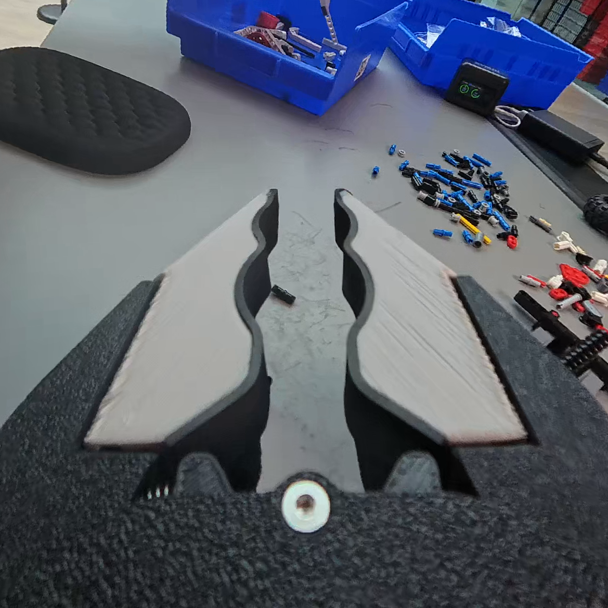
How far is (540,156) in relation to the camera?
0.541 meters

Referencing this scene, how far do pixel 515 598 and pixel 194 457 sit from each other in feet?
0.137

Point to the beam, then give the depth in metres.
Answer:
(330, 26), 0.571 metres

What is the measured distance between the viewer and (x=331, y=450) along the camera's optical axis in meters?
0.215

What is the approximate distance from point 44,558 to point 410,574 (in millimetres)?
41

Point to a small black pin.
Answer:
(283, 294)

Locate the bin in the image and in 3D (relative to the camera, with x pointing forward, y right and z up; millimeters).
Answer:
[242, 67], at (432, -70, 269)

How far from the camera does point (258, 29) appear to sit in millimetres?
526

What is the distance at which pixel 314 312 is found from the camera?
26.6 centimetres

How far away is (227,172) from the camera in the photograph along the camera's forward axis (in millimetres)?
334

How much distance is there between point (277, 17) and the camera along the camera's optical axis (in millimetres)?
565

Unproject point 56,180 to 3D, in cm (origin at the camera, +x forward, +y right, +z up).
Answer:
(27.9, -17.0, 8.8)

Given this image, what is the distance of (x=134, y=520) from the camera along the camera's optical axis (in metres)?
0.056

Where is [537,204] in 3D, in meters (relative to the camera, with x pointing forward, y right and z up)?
(0.446, 0.257, 0.115)

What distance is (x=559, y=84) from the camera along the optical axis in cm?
65.0
